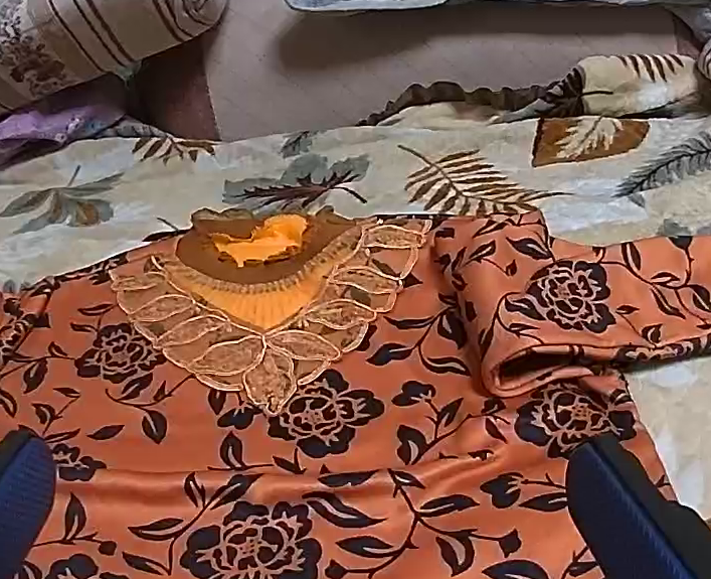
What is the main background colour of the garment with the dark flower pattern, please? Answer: Orange
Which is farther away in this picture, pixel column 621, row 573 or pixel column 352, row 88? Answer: Pixel column 352, row 88.
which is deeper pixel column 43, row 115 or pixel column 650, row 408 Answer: Pixel column 43, row 115.
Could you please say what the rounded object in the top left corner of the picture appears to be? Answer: A bolster or rolled cushion
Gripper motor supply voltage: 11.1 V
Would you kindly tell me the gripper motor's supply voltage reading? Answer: 11.1 V
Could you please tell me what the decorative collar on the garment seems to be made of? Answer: Sheer, lace-like fabric
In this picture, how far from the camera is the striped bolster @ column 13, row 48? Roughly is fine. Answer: 56 centimeters.
